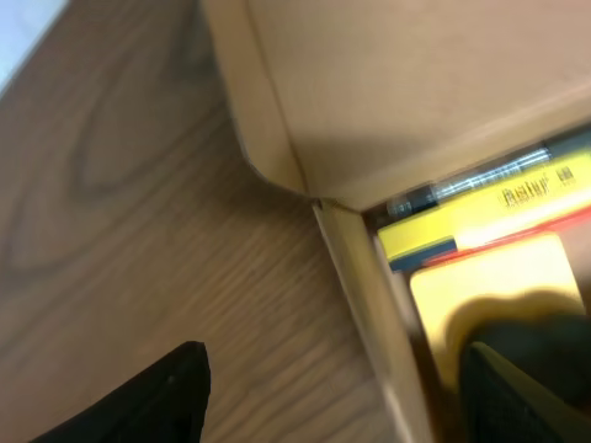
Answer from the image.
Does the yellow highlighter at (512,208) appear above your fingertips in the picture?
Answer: Yes.
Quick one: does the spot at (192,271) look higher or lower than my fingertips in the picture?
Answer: Higher.
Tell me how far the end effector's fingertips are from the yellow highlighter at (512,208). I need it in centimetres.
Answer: Approx. 12.8 centimeters.
